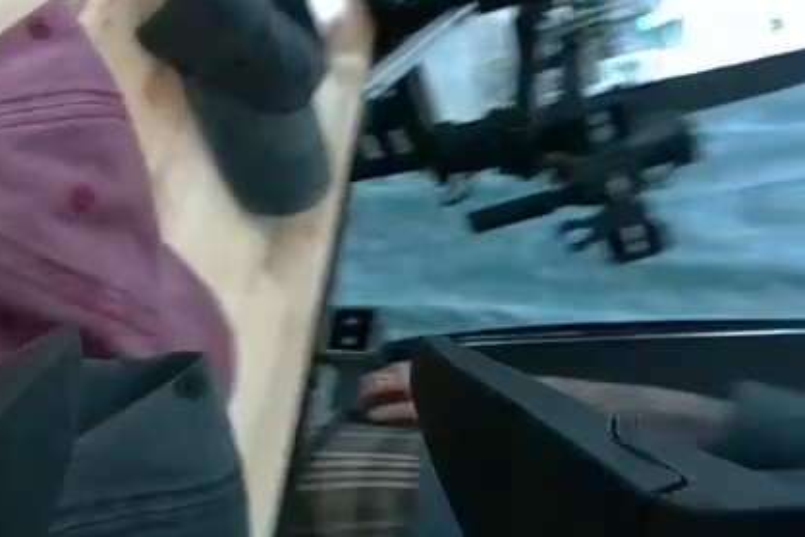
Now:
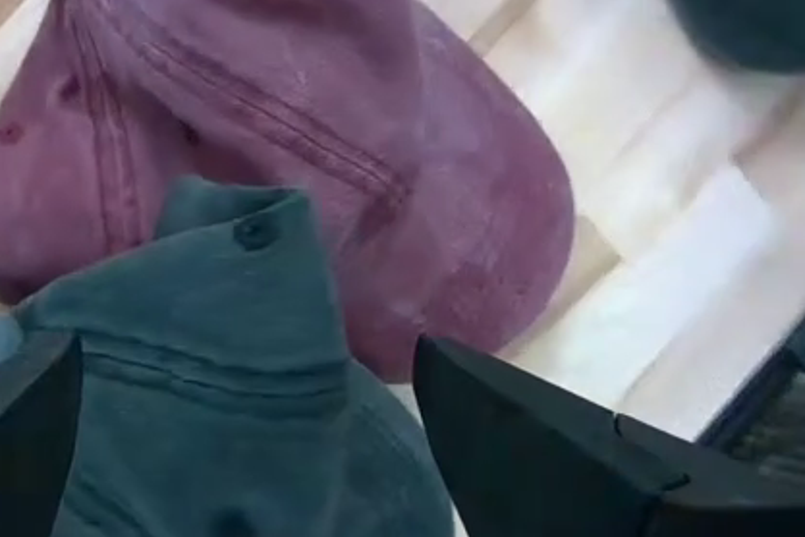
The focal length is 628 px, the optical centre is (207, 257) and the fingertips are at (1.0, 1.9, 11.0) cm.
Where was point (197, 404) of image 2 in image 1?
[172, 527]
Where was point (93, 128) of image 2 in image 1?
out of view
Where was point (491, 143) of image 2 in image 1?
[188, 290]
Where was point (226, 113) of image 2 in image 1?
[75, 301]
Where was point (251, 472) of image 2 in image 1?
out of view
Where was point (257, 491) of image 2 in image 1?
out of view
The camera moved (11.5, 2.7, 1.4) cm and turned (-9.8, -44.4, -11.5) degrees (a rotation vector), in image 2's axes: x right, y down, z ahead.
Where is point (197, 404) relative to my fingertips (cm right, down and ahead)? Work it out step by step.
Same point in image 1: (172, 527)
Lens distortion: small
With the camera's turn undone = (172, 527) rotated by (9.8, 44.4, 11.5) degrees = (671, 500)
Parallax in x = 671 - 197 = 474 px
Pixels from centre = 671 - 207 = 464 px
Depth = (focal length · move right - pixels from centre · move ahead) / parallax = (628 · 11.5 - 464 · 1.4) / 474 = (7222 - 649.6) / 474 = 6572.4 / 474 = 13.9 cm
Right of the camera = (x - centre x) · depth / focal length = (197 - 207) · 13.9 / 628 = -0.2 cm
Down from the camera = (y - centre y) · depth / focal length = (404 - 257) · 13.9 / 628 = 3.3 cm
Offset = (right, down, depth) - fingertips = (-0.2, 3.3, 13.9) - (1.0, 1.9, 11.0) = (-1.2, 1.4, 2.9) cm
If I closed now, would that point be between the fingertips? no
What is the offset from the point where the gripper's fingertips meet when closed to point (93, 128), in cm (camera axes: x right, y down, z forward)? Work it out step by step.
Same point in image 1: out of view, so can't triangulate
Depth ≈ 19.5 cm
Right of the camera = (x - centre x) · depth / focal length = (93 - 207) · 19.5 / 628 = -3.5 cm
Down from the camera = (y - centre y) · depth / focal length = (128 - 257) · 19.5 / 628 = -4.0 cm
Offset = (right, down, depth) - fingertips = (-3.5, -4.0, 19.5) - (1.0, 1.9, 11.0) = (-4.5, -5.9, 8.5) cm
If I closed now, would that point be between the fingertips? no
